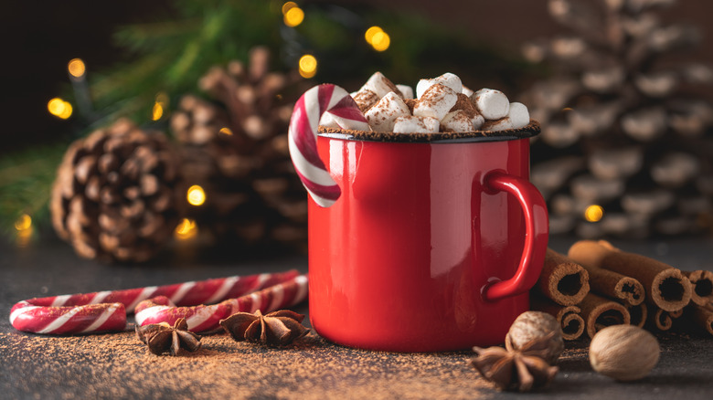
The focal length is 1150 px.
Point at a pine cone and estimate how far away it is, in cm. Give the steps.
Pixel: (242, 153)
Endpoints: (229, 64), (255, 243)
Span in the image = √((255 − 229)² + (243 − 64)²) = 181 px
Physical span ≈ 9.6 cm
Depth = focal length × physical span ÷ span in the image = 1150 × 9.6 ÷ 181 = 61.0 cm
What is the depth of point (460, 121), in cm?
40.5
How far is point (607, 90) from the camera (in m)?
0.622
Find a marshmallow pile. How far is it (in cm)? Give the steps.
Pixel: (433, 107)
Endpoints: (324, 114), (528, 112)
Span in the image = √((528 − 324)² + (114 − 112)²) = 204 px
Physical span ≈ 7.3 cm
Depth = focal length × physical span ÷ span in the image = 1150 × 7.3 ÷ 204 = 41.2 cm
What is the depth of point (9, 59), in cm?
69.2
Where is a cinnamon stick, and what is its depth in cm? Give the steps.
Pixel: (640, 269)
Endpoints: (575, 243), (690, 297)
Span in the image = √((690 − 575)² + (297 − 243)²) = 127 px
Physical span ≈ 4.8 cm
Depth = focal length × physical span ÷ span in the image = 1150 × 4.8 ÷ 127 = 43.5 cm
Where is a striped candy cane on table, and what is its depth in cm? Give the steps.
Pixel: (125, 300)
Endpoints: (10, 322), (298, 273)
Span in the image = √((298 − 10)² + (322 − 273)²) = 292 px
Physical span ≈ 11.4 cm
Depth = focal length × physical span ÷ span in the image = 1150 × 11.4 ÷ 292 = 44.9 cm
